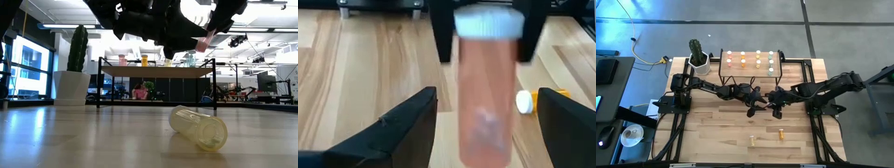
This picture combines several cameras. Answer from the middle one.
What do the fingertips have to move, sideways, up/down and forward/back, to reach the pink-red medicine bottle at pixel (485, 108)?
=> Move 0.003 meters to the left, 0.001 meters down and 0.005 meters back.
